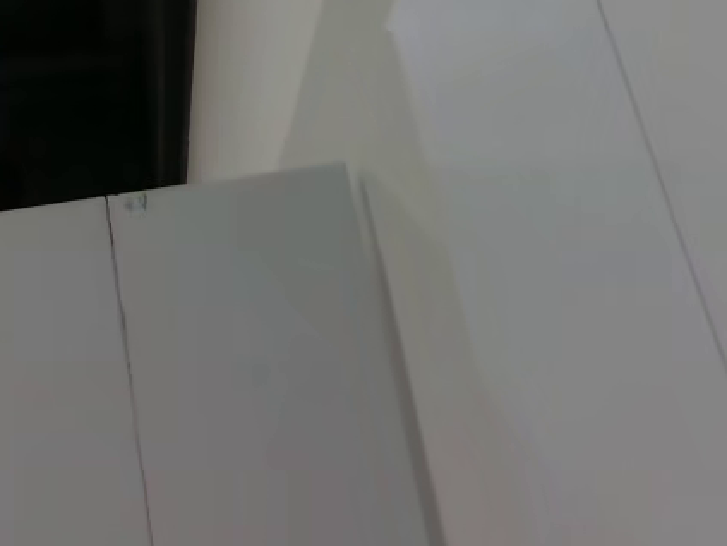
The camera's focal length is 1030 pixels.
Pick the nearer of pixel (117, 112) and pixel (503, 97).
Measured from the camera, the closer of pixel (117, 112) and pixel (503, 97) is pixel (503, 97).
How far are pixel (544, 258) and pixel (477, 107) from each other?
The vector from pixel (544, 258) to pixel (477, 107) has a length of 16.5 cm.
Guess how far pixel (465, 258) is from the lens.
The camera is separated from pixel (465, 258) by 101.4 cm.
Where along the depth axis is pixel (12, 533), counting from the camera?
Pixel (12, 533) sits 141.3 cm from the camera.
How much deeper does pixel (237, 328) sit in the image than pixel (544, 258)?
The camera's distance to pixel (237, 328) is greater than its distance to pixel (544, 258) by 63.2 cm.
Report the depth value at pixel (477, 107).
The distance from the camera to pixel (477, 107) is 93.4 cm.
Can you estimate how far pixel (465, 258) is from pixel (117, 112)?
The Euclidean distance from pixel (117, 112) to pixel (465, 258) measures 345.1 cm.
